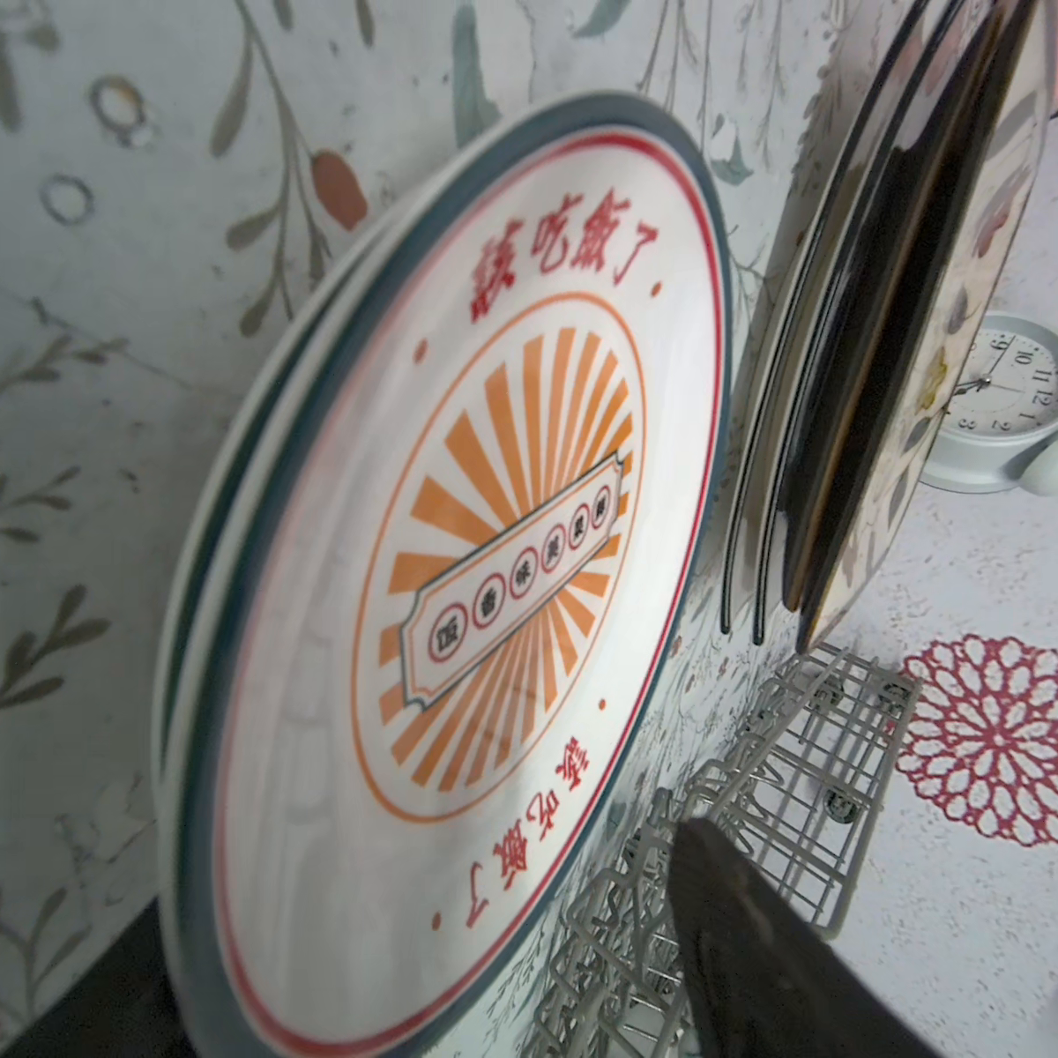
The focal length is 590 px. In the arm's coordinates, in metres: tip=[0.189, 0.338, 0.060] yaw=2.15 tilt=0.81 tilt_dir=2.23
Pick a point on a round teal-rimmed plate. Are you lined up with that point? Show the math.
Round teal-rimmed plate: pixel (438, 619)
Going straight down, the gripper lands at: (375, 773)
Offset right in the picture ≈ 0.018 m
Offset up in the picture ≈ 0.022 m
Picture right, in the arm's axes = (cos(yaw), sin(yaw)) = (cos(2.15), sin(2.15)) = (-0.547, 0.837)
Picture up, in the arm's axes = (-sin(yaw), cos(yaw)) = (-0.837, -0.547)
Move = offset right × picture right + offset up × picture up = 0.018 × (-0.547, 0.837) + 0.022 × (-0.837, -0.547) = (-0.028, 0.003) m
New position = tip + move = (0.189, 0.338) + (-0.028, 0.003) = (0.161, 0.341) m
Distance to move = √((-0.028)² + 0.003²) = 0.028 m
Lined up (within 0.02 m)? 0.028 ≥ 0.02, so no
